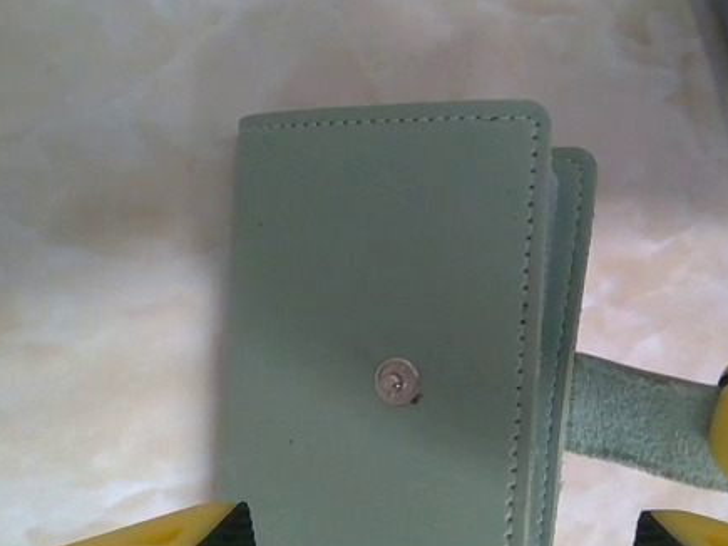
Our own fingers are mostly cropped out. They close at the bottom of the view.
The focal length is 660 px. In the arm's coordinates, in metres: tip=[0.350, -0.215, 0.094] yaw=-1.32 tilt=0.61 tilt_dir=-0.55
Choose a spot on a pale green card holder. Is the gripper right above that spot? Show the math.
Pale green card holder: at (392, 377)
Where the gripper would land: (355, 466)
Offset right in the picture ≈ 0.005 m
Offset up in the picture ≈ 0.017 m
Picture right, in the arm's axes = (cos(yaw), sin(yaw)) = (cos(-1.32), sin(-1.32)) = (0.248, -0.969)
Picture up, in the arm's axes = (-sin(yaw), cos(yaw)) = (0.969, 0.248)
Move = offset right * picture right + offset up * picture up = 0.005 * (0.248, -0.969) + 0.017 * (0.969, 0.248) = (0.018, -0.001) m
New position = tip + move = (0.350, -0.215) + (0.018, -0.001) = (0.368, -0.216) m
Length of the move = sqrt(0.018^2 + (-0.001)^2) = 0.018 m
Lined up (within 0.02 m)? 0.018 < 0.02, so yes
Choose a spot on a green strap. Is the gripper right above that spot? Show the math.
Green strap: at (635, 419)
Where the gripper would land: (355, 466)
Offset right in the picture ≈ 0.045 m
Offset up in the picture ≈ 0.010 m
Picture right, in the arm's axes = (cos(yaw), sin(yaw)) = (cos(-1.32), sin(-1.32)) = (0.248, -0.969)
Picture up, in the arm's axes = (-sin(yaw), cos(yaw)) = (0.969, 0.248)
Move = offset right * picture right + offset up * picture up = 0.045 * (0.248, -0.969) + 0.010 * (0.969, 0.248) = (0.021, -0.041) m
New position = tip + move = (0.350, -0.215) + (0.021, -0.041) = (0.371, -0.256) m
Length of the move = sqrt(0.021^2 + (-0.041)^2) = 0.046 m
Lined up (within 0.02 m)? 0.046 >= 0.02, so no
